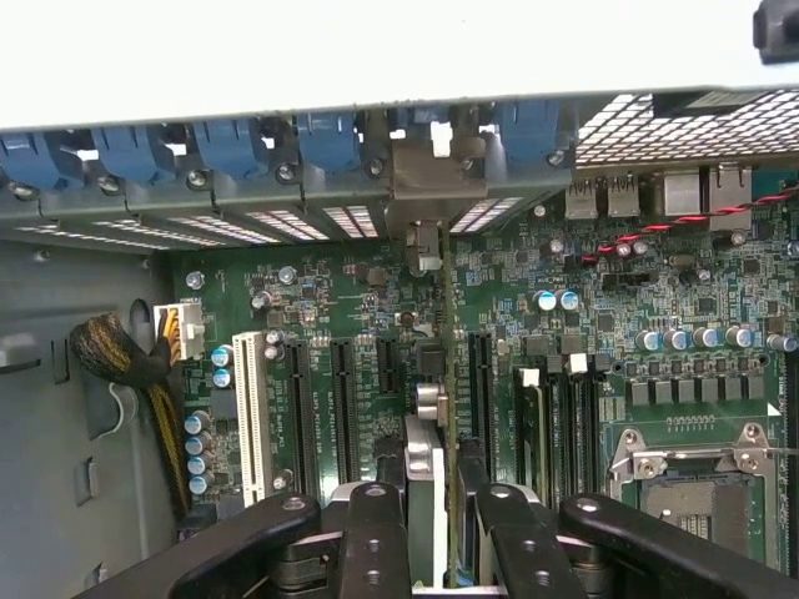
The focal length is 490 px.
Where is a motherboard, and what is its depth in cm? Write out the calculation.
Position in the image: (619, 371)
Opposite edges: (201, 358), (790, 387)
Apparent span = √((790 − 201)² + (387 − 358)²) = 590 px
Real span ≈ 26.7 cm
Depth = focal length × real span / apparent span = 490 × 26.7 / 590 = 22.2 cm
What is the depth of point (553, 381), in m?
0.211
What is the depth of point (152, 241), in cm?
17.5
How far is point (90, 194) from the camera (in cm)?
11.1
